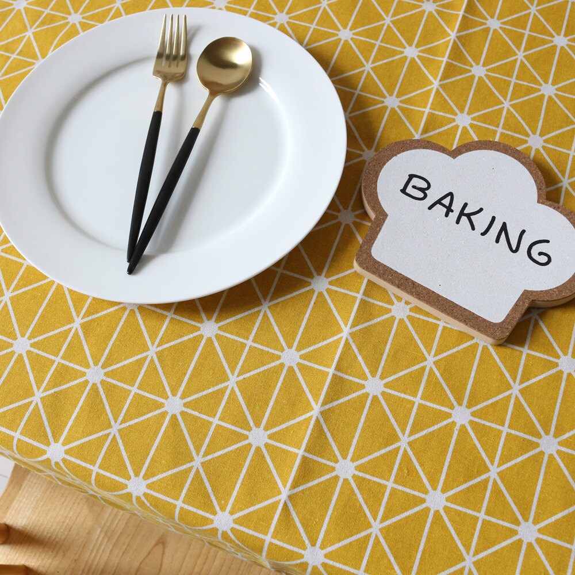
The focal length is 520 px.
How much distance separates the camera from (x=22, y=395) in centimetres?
51

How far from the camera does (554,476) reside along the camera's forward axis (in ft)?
1.51

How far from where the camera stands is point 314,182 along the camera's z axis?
0.54m

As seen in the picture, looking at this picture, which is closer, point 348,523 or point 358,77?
point 348,523

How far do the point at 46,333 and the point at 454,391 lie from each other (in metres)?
0.41

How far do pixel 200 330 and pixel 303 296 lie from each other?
11 centimetres

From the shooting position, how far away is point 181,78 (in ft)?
2.02

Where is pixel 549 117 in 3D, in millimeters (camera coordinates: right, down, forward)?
(313, -202, 614)

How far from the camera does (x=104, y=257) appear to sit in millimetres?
516

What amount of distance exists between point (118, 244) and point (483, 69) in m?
0.49

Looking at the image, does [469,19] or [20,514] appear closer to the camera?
[469,19]

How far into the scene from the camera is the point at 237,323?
0.53 metres

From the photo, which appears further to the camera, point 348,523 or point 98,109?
point 98,109

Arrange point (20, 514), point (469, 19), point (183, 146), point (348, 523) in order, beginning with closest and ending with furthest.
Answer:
point (348, 523), point (183, 146), point (469, 19), point (20, 514)

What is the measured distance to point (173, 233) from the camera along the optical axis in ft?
1.76

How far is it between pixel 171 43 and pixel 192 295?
0.32 metres

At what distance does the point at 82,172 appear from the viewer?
1.85ft

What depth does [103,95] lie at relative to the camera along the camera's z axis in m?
0.61

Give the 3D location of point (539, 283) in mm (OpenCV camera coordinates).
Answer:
(240, -4, 490)

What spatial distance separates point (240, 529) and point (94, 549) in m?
0.72

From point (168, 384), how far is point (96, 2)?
563 mm

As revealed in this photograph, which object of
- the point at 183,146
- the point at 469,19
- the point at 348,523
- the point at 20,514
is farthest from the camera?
the point at 20,514

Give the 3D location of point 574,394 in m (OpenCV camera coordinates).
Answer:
(0.27, 0.10, 0.49)
